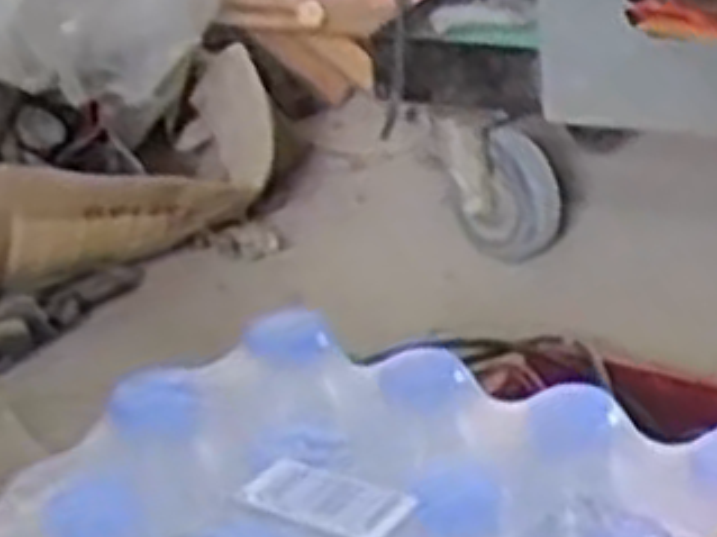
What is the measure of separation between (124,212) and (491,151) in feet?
0.853

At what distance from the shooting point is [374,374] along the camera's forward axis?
59.8cm

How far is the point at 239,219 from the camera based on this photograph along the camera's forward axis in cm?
122.7

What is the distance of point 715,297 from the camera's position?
1200 millimetres

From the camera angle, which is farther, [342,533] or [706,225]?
[706,225]

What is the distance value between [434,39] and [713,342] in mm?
312

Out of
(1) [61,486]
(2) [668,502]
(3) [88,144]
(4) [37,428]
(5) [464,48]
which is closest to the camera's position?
(2) [668,502]

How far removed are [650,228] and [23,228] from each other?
451 mm

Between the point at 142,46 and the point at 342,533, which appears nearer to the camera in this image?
the point at 342,533

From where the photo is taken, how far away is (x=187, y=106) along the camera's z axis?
132.0cm

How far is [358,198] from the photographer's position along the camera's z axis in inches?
50.92

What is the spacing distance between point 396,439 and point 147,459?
8.5cm

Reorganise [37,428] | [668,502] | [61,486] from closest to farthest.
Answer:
[668,502], [61,486], [37,428]

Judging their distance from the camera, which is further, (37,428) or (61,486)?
(37,428)

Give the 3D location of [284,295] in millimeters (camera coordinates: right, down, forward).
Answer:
(-53, 19, 1177)

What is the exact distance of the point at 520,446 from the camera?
542 mm

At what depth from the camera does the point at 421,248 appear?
4.083ft

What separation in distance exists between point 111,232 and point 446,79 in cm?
25.8

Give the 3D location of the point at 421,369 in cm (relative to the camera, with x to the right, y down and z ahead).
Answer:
(2.3, 3.7, 60.0)

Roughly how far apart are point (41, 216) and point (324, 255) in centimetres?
22.1

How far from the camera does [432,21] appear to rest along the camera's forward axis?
114.0 cm

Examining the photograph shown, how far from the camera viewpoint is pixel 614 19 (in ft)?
3.602

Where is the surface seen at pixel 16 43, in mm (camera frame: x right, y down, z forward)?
(-235, -155, 1146)
